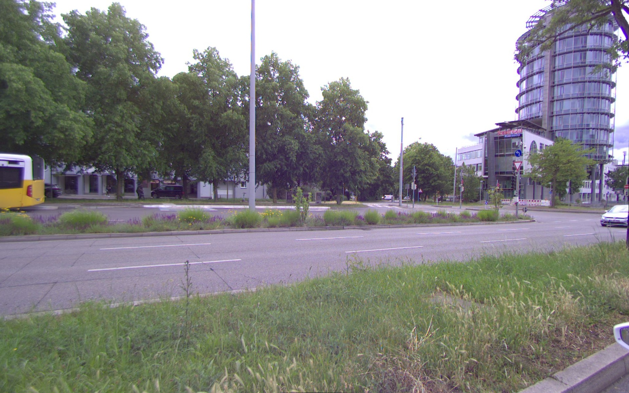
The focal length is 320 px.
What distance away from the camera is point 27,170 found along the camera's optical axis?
57.3 ft

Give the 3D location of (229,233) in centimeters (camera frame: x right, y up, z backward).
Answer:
(-343, -128, -1264)

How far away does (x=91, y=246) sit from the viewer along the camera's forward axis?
8903 millimetres

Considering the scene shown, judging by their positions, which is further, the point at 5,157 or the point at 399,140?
the point at 399,140

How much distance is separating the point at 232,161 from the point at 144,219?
60.3ft

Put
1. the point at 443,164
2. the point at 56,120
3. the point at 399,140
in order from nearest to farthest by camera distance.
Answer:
1. the point at 56,120
2. the point at 399,140
3. the point at 443,164

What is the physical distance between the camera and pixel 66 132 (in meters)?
20.0

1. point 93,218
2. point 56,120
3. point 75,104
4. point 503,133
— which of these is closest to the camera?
point 93,218

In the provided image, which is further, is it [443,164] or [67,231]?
[443,164]

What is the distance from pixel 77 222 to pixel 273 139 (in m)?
22.7

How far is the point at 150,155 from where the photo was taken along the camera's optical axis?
27.0 m

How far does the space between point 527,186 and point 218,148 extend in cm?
7443

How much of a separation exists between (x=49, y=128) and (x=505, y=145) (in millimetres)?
80113

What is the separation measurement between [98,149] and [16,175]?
7.59m

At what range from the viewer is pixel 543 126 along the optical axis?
3123 inches

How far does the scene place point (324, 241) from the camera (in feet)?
35.3

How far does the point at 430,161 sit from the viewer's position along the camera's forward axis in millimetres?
65337

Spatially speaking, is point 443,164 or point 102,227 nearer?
point 102,227

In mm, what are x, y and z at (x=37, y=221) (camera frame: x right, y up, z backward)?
(-10391, -824, -11998)

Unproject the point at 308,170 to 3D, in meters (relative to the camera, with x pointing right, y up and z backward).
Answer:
(-0.98, 2.96, -35.41)

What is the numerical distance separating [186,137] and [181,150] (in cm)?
154

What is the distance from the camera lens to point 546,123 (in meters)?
79.7

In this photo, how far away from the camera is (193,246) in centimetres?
918
